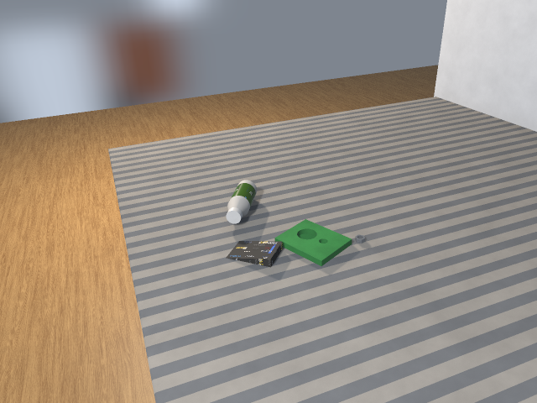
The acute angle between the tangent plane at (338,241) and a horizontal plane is 1°.
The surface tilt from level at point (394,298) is 0°.
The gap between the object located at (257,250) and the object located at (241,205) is 0.051 m.
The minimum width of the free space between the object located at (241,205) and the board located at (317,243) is 0.089 m.
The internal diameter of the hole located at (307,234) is 0.037 m.
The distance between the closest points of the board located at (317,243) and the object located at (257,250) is 0.006 m.
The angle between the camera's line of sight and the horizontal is 28°.
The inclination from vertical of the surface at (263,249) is 79°.
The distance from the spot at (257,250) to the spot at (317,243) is 0.110 m.
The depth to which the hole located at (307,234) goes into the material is 0.011 m.
